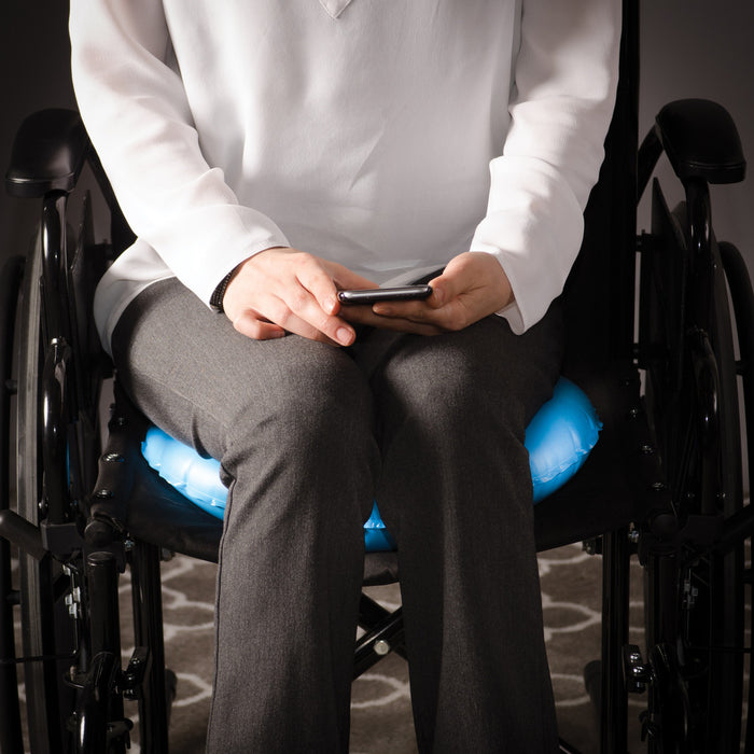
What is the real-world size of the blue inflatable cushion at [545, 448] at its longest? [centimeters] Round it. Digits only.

42

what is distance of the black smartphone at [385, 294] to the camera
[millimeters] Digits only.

1431

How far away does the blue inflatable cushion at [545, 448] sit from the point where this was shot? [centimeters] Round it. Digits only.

154

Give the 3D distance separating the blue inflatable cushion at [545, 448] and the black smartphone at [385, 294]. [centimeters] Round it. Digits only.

24

